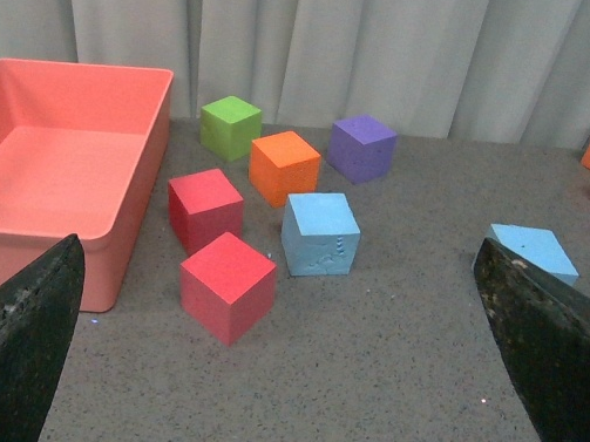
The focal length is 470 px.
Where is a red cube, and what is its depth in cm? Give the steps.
Pixel: (226, 278)
Edge pixels: (196, 253), (260, 317)
Apparent size = sqrt((260 - 196)**2 + (317 - 253)**2) = 91 px
True size ~ 8.0 cm
Depth = focal length * true size / apparent size = 470 * 8.0 / 91 = 41.3 cm
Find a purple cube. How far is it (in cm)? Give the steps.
Pixel: (363, 143)
Edge pixels: (353, 182), (368, 117)
Apparent size = sqrt((368 - 353)**2 + (182 - 117)**2) = 67 px
True size ~ 8.9 cm
Depth = focal length * true size / apparent size = 470 * 8.9 / 67 = 62.4 cm
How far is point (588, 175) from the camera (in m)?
0.662
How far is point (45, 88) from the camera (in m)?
0.642
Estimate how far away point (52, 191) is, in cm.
55.5
